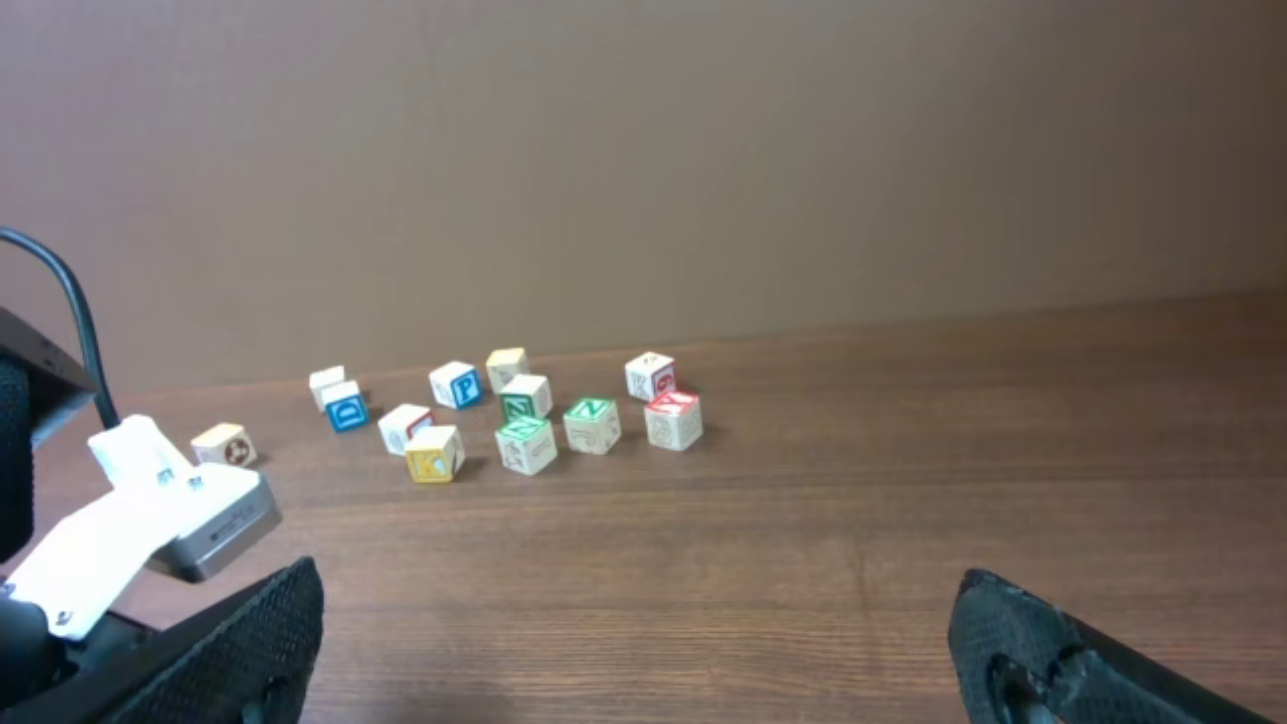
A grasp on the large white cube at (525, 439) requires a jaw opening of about 4.0cm.
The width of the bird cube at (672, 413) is 3.9cm.
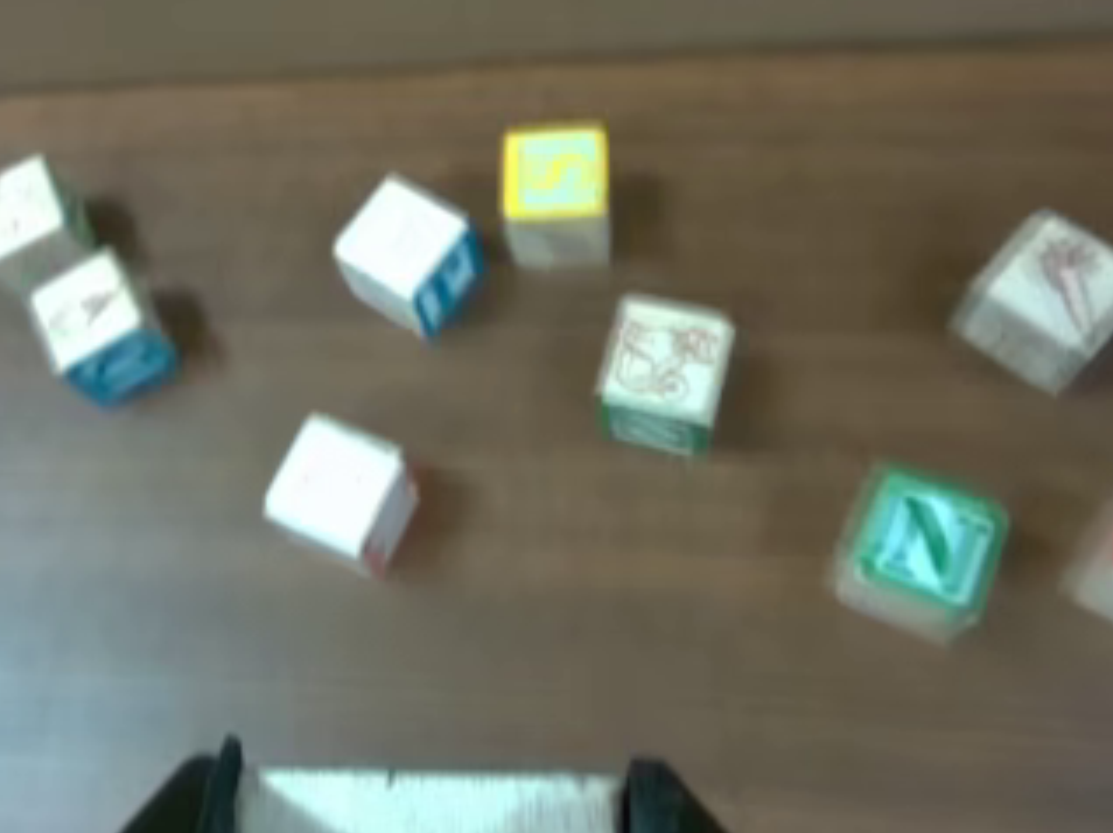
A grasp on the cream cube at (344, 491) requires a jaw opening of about 3.8cm.
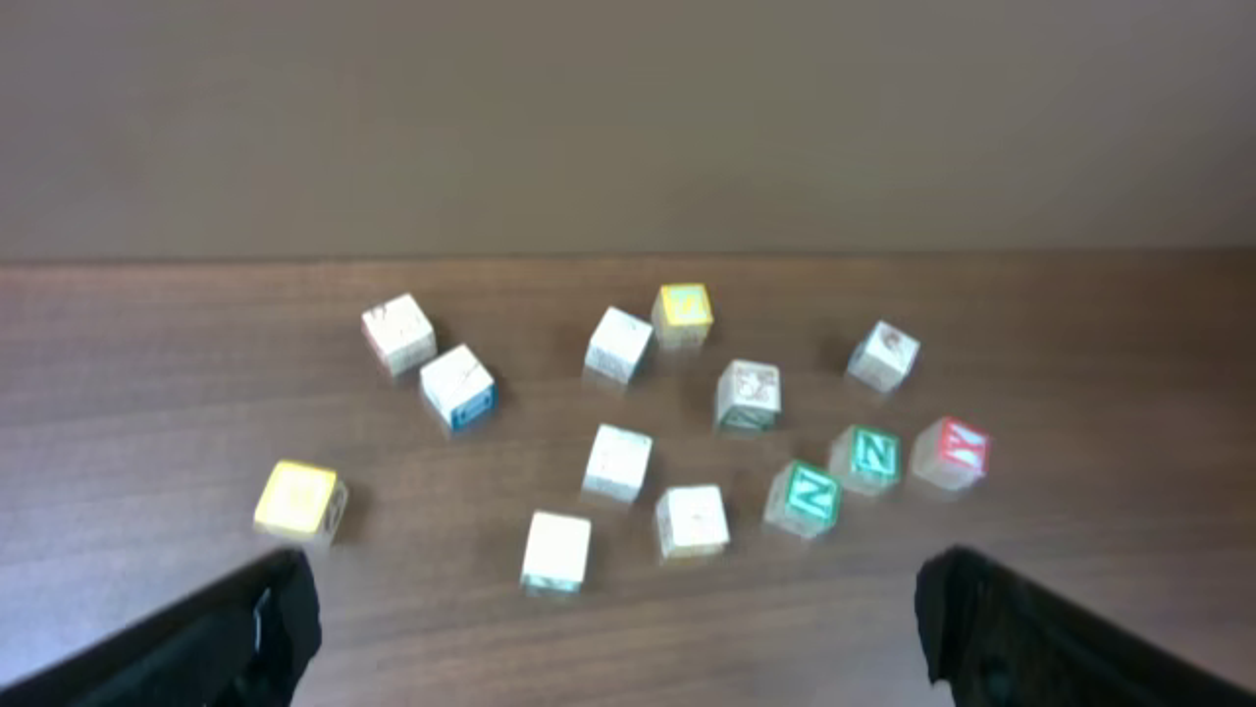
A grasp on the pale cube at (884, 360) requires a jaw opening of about 3.3cm.
